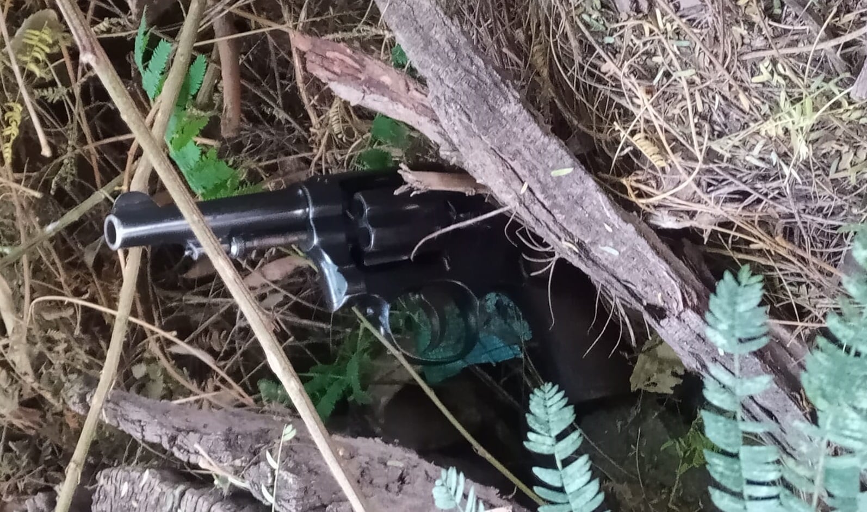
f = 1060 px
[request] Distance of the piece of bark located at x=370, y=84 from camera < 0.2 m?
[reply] no
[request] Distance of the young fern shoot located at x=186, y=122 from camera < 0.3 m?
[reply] no
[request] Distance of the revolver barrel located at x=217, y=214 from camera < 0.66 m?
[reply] yes
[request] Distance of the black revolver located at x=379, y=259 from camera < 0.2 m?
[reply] no
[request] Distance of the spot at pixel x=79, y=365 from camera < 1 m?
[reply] yes
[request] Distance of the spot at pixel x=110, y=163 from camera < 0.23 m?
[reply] no
